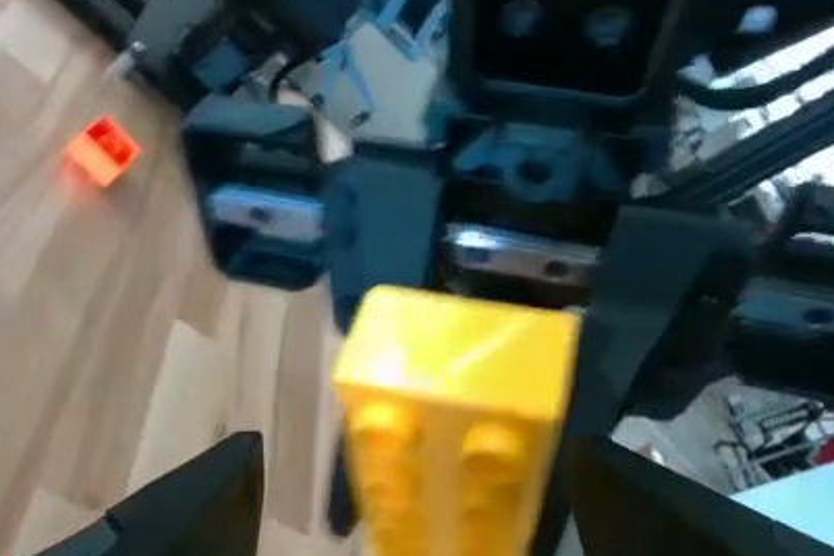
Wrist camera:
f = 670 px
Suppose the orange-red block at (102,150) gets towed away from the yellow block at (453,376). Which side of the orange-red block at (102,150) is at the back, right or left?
Right

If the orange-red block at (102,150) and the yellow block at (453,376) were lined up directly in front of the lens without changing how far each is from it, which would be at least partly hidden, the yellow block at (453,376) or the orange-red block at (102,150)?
The orange-red block

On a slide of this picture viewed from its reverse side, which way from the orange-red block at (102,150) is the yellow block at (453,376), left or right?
Left

